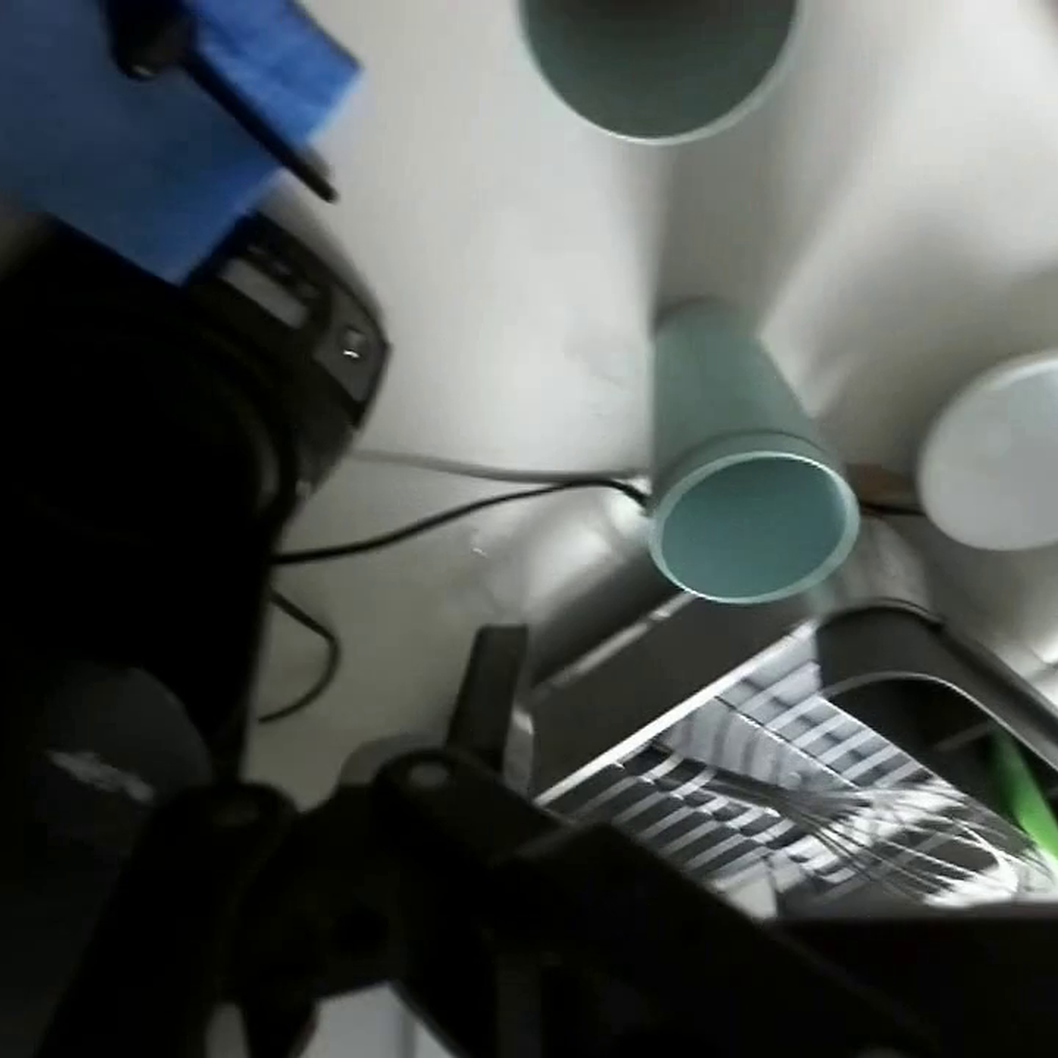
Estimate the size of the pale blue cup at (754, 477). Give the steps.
Actual span ≈ 12.4 cm
Edges: (753, 602), (757, 341)
Span in the image = sqrt((757 - 753)^2 + (602 - 341)^2) = 261 px
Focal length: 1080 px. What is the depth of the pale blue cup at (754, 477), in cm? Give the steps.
Depth = focal length * actual span / span in the image = 1080 * 12.4 / 261 = 51.3 cm
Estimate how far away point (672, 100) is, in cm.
35.7
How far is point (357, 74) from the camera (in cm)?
44.2
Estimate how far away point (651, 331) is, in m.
0.553
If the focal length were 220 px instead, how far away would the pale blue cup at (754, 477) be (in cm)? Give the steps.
Depth = focal length * actual span / span in the image = 220 * 12.4 / 261 = 10.5 cm
